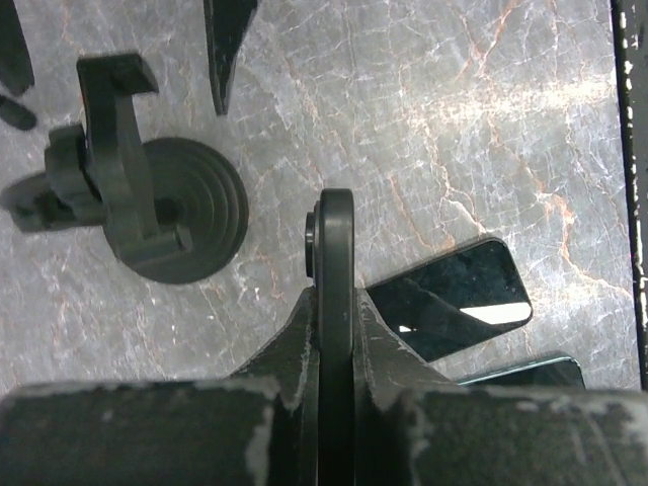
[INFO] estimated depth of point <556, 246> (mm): 321
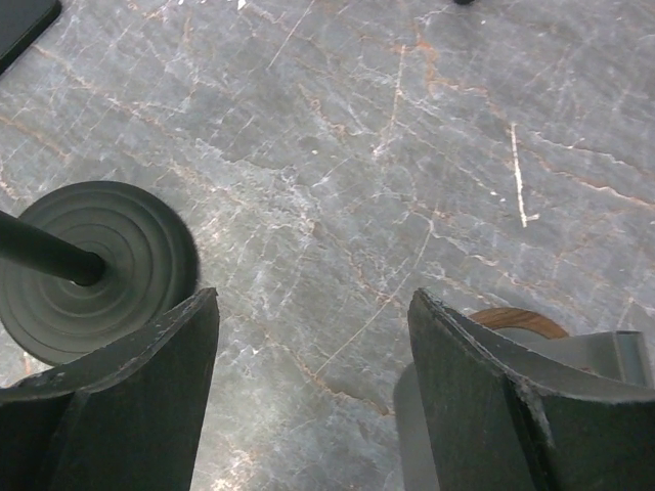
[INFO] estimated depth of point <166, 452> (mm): 96
